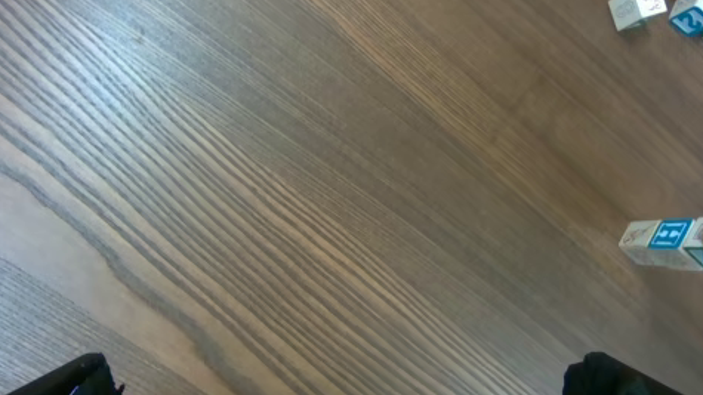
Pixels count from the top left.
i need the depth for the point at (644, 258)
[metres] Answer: I'd say 0.417 m.
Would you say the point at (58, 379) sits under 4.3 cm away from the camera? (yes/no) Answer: no
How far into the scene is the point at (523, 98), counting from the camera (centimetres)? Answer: Looks like 42.0 cm.
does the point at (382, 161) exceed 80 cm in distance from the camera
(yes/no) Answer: no
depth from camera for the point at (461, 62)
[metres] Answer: It's about 0.407 m away.
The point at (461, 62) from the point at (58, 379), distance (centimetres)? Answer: They're about 38.5 cm apart.
